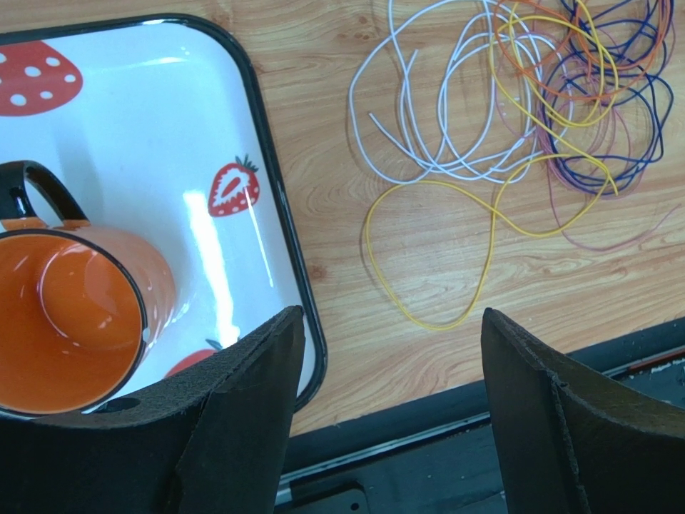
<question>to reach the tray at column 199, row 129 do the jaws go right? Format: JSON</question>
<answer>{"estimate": false}</answer>
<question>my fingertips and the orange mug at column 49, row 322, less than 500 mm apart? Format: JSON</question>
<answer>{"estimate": true}</answer>
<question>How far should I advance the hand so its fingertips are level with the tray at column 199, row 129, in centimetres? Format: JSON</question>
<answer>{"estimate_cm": 17.2}</answer>
